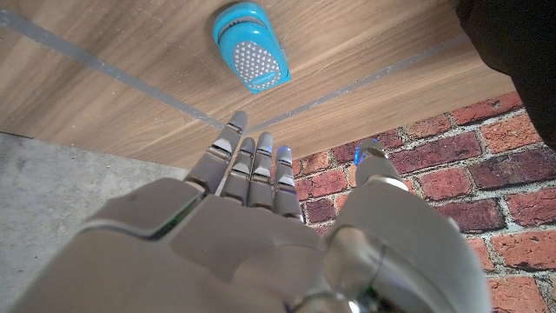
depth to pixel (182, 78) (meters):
0.230
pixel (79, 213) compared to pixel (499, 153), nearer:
pixel (79, 213)
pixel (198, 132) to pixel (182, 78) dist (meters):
0.132
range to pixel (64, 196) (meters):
0.310
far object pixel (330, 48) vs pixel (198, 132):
pixel (198, 132)
